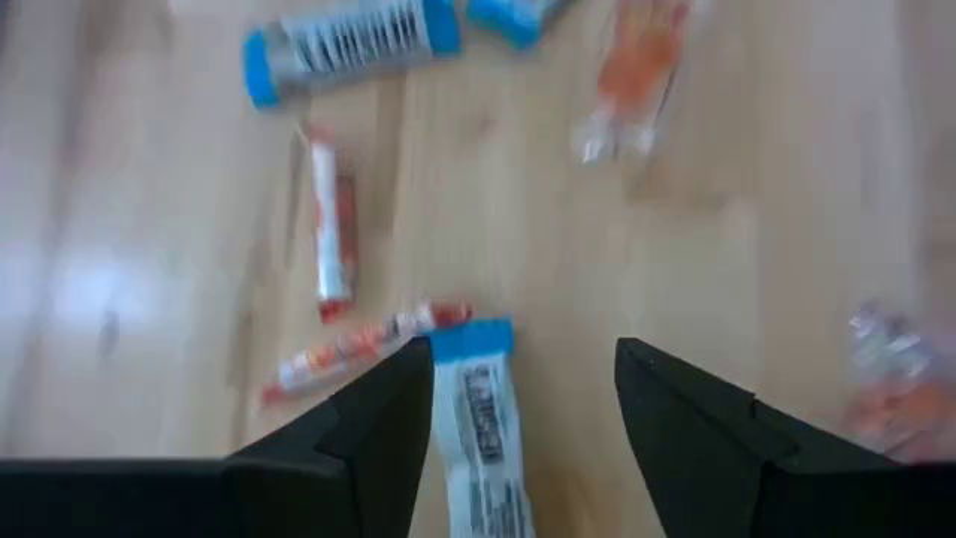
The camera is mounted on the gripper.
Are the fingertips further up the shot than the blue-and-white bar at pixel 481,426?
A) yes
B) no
A)
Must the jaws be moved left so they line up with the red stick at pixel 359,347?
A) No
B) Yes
B)
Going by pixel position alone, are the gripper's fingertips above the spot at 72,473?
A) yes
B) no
A)
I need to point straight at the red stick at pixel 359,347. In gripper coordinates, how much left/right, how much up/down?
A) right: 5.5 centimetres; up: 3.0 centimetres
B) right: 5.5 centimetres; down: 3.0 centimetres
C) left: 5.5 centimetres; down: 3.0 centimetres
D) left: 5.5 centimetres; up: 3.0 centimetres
C)
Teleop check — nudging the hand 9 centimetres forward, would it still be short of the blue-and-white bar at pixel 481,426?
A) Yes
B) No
B)
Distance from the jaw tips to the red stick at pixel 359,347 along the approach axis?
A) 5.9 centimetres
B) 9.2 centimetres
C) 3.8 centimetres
A)
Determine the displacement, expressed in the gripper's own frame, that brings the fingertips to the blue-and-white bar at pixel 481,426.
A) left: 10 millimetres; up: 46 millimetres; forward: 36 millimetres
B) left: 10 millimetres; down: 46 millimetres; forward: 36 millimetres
B)
